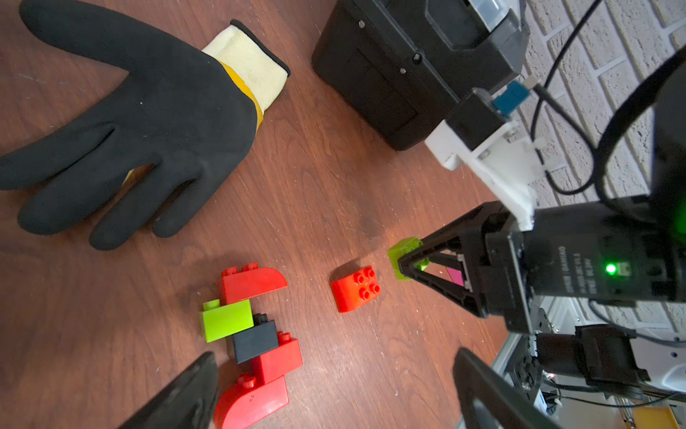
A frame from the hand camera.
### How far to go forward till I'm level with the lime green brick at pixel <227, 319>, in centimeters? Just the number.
6.0

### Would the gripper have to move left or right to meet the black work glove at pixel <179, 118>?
left

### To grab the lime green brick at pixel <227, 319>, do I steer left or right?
left

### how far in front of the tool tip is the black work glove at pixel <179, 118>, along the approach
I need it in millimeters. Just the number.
158

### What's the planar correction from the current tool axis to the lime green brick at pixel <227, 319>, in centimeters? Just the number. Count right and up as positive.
[-7.8, -4.7]

